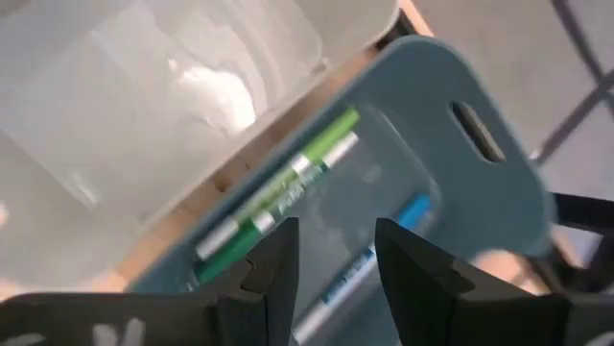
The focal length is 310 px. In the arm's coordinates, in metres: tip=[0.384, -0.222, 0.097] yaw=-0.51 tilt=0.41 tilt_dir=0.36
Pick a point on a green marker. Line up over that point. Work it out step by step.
Green marker: pixel (279, 203)
Spot straight below the gripper: (286, 196)
Error right in the picture ≈ -0.003 m
Error up in the picture ≈ -0.004 m
Picture right, in the arm's axes = (cos(yaw), sin(yaw)) = (cos(-0.51), sin(-0.51)) = (0.873, -0.488)
Picture up, in the arm's axes = (-sin(yaw), cos(yaw)) = (0.488, 0.873)
Move = error right × picture right + error up × picture up = -0.003 × (0.873, -0.488) + (-0.004) × (0.488, 0.873) = (-0.005, -0.002) m
Target = tip + move = (0.384, -0.222) + (-0.005, -0.002) = (0.379, -0.224) m
Distance to move = √((-0.005)² + (-0.002)²) = 0.005 m
Already lined up (within 0.02 m)? 0.005 < 0.02, so yes
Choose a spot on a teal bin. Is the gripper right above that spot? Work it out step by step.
Teal bin: pixel (451, 173)
Spot straight below the gripper: (286, 196)
Error right in the picture ≈ 0.109 m
Error up in the picture ≈ 0.015 m
Picture right, in the arm's axes = (cos(yaw), sin(yaw)) = (cos(-0.51), sin(-0.51)) = (0.873, -0.488)
Picture up, in the arm's axes = (-sin(yaw), cos(yaw)) = (0.488, 0.873)
Move = error right × picture right + error up × picture up = 0.109 × (0.873, -0.488) + 0.015 × (0.488, 0.873) = (0.102, -0.040) m
Target = tip + move = (0.384, -0.222) + (0.102, -0.040) = (0.486, -0.262) m
Distance to move = √(0.102² + (-0.040)²) = 0.110 m
Lined up (within 0.02 m)? 0.110 ≥ 0.02, so no
